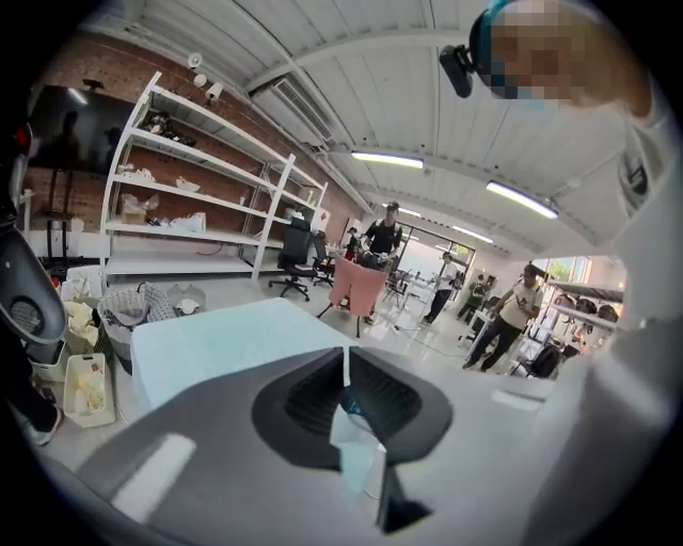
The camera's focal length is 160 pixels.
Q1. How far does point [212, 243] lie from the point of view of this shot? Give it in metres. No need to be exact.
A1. In camera coordinates, point [212, 243] has a depth of 2.02 metres.

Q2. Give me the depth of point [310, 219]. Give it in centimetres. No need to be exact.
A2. Point [310, 219] sits 295 centimetres from the camera.

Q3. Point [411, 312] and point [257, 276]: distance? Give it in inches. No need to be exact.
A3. Between point [411, 312] and point [257, 276], the distance is 126 inches.

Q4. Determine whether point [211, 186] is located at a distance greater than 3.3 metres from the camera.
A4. No

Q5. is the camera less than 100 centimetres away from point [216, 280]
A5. No

